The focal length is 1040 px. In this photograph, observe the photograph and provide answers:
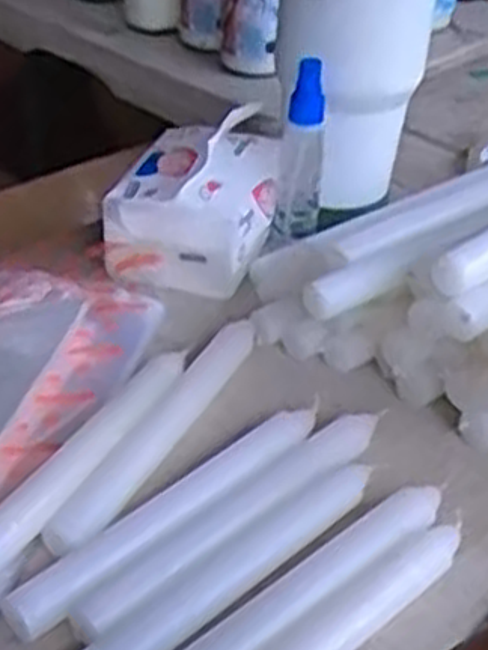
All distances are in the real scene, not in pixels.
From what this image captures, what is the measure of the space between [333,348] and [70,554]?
224 mm

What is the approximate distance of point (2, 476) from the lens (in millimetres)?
519

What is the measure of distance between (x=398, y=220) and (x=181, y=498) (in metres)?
0.228

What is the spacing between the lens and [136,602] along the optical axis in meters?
0.451

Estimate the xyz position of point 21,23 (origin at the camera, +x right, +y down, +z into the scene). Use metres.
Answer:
(-0.278, -0.378, 1.292)

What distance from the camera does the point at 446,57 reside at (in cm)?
105.4

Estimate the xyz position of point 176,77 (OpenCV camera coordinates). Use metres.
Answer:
(-0.068, -0.251, 1.062)

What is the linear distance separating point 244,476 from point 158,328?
0.146 m

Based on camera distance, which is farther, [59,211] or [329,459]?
[59,211]

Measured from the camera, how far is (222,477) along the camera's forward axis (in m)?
0.518

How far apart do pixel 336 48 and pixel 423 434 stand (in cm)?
24.6

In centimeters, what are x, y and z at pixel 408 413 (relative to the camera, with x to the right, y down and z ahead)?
(9.2, 5.0, 59.7)

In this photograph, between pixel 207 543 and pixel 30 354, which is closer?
pixel 207 543

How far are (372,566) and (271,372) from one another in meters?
0.170

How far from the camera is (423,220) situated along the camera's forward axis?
24.74 inches

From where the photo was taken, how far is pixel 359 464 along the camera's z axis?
1.775ft

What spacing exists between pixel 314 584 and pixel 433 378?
0.559 ft

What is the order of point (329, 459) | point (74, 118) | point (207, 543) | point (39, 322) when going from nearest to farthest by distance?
point (207, 543) < point (329, 459) < point (39, 322) < point (74, 118)

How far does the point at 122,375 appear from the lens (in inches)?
23.12

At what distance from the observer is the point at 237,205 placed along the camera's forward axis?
0.670m

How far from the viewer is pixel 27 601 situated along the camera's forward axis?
0.444 m

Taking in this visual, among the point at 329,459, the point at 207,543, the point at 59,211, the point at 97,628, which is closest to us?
the point at 97,628

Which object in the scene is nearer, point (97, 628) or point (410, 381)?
point (97, 628)
